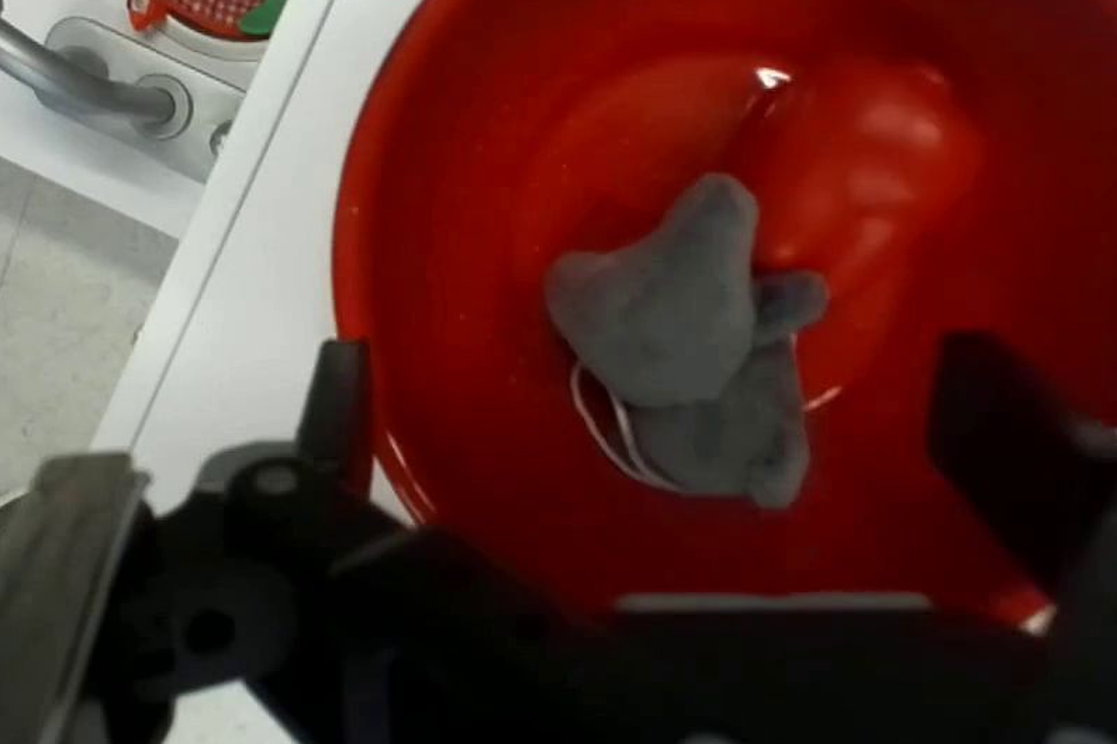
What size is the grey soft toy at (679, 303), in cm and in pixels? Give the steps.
Real size ≈ 4.1 cm
Edges: (580, 360), (748, 264)
Size in the image = √((748 − 580)² + (360 − 264)²) = 193 px
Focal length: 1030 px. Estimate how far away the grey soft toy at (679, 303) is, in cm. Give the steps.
Distance from the camera = focal length × real size / size in the image = 1030 × 4.1 / 193 = 21.9 cm
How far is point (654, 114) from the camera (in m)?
0.233
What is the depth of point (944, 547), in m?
0.207
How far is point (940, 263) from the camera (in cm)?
22.0
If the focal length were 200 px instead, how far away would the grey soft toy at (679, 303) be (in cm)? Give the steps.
Distance from the camera = focal length × real size / size in the image = 200 × 4.1 / 193 = 4.2 cm
